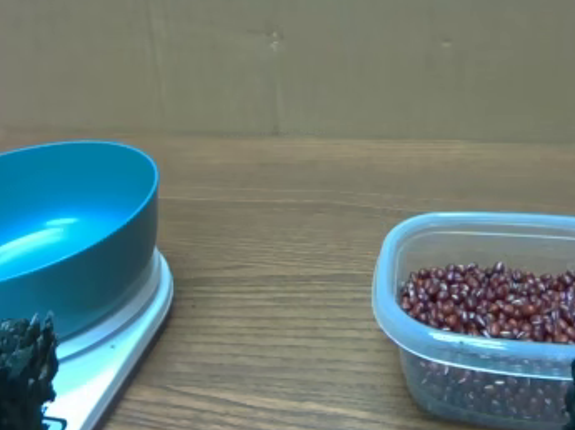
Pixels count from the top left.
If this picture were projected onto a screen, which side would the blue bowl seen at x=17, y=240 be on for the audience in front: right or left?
Left

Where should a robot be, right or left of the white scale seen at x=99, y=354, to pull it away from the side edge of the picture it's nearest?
Right

